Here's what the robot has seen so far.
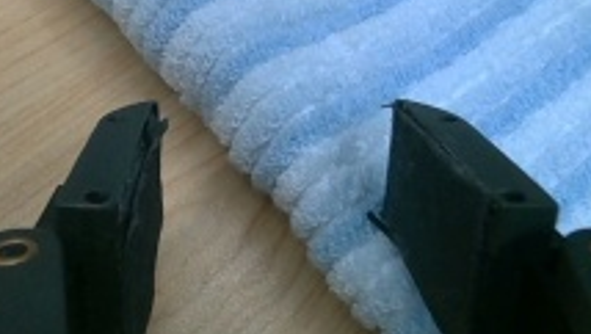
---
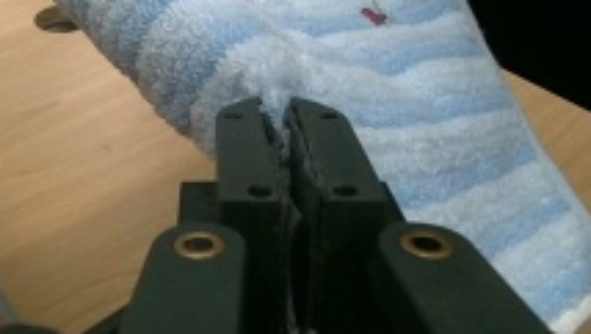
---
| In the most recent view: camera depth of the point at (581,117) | 0.486 metres |
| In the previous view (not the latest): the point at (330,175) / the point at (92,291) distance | 0.057 metres |
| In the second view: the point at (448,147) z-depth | 0.165 metres |
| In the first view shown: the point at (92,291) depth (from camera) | 0.072 metres |
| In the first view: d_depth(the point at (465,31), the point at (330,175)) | 0.024 metres |
